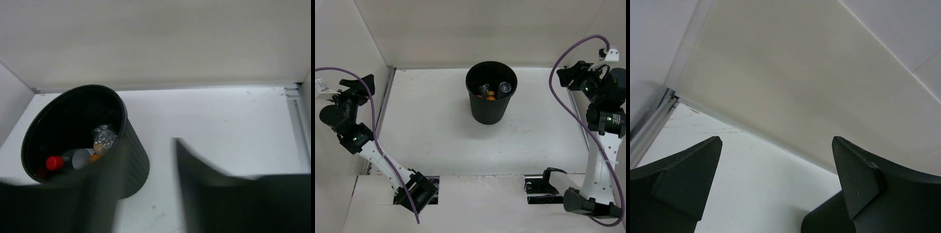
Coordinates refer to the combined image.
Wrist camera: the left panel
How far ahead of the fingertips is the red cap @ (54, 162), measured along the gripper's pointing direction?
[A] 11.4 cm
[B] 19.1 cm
[A] 11.4 cm
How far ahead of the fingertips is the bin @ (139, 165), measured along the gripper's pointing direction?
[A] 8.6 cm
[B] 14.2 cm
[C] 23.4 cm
[B] 14.2 cm
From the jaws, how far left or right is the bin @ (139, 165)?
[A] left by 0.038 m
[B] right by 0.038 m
[A] left by 0.038 m
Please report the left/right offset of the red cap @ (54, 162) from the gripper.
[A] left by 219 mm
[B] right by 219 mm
[A] left by 219 mm
